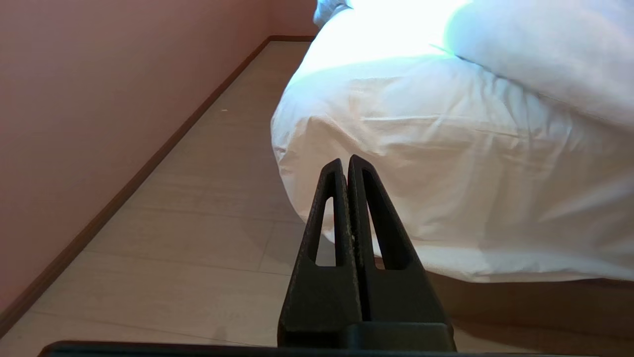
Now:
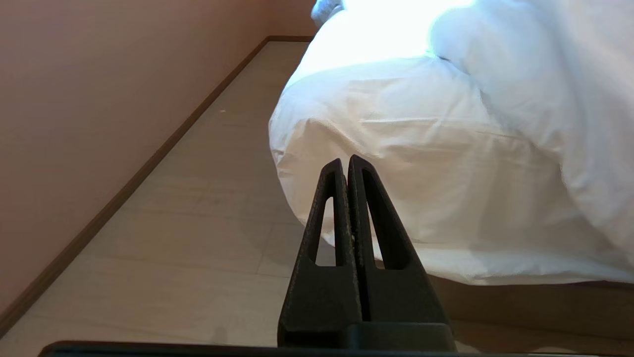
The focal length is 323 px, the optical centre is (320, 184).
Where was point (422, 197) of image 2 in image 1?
[423, 195]
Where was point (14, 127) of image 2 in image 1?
[18, 125]
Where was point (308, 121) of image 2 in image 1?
[310, 119]
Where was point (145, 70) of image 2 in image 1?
[147, 69]
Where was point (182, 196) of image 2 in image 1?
[184, 194]
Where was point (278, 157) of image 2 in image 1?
[280, 155]
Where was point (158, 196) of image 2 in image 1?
[160, 194]
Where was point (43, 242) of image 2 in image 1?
[47, 239]
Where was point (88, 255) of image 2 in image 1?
[91, 252]
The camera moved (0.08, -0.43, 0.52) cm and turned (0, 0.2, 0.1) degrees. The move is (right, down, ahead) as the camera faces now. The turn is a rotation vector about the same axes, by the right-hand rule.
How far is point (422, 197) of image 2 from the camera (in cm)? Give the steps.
Same point in image 1: (423, 195)
Lens distortion: small
Corrected for the turn = (423, 195) rotated by (0, -0.2, -0.1) degrees = (422, 195)
Shift in y = 195 - 197 = -2 px, too small to triangulate
Depth ≈ 49.2 cm
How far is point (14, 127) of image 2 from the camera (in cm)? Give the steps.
Same point in image 1: (18, 125)
Lens distortion: small
Corrected for the turn = (18, 125) rotated by (0, -0.2, -0.1) degrees = (16, 125)
Shift in x = 16 - 14 = 2 px, too small to triangulate
Depth ≈ 72.7 cm
